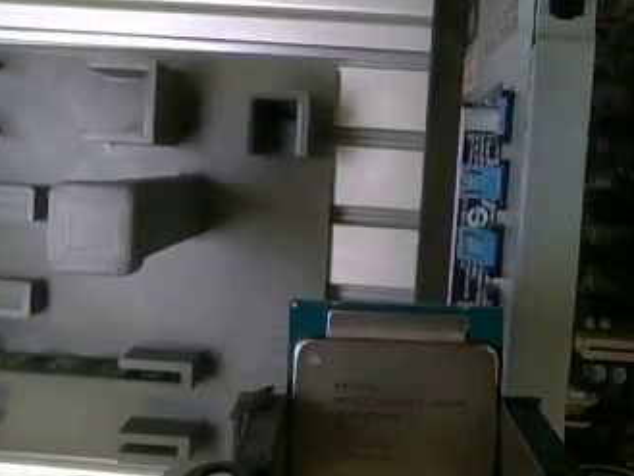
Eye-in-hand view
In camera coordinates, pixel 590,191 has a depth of 13.8 in.
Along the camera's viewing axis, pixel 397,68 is 14.6 in out.
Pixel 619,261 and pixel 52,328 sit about 11.0 in from each other.
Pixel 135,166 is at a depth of 15.0 in.
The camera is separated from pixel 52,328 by 15.4 in.
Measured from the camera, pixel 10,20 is 15.1 in away.
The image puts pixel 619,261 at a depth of 13.9 in.
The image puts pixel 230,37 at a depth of 14.8 in.
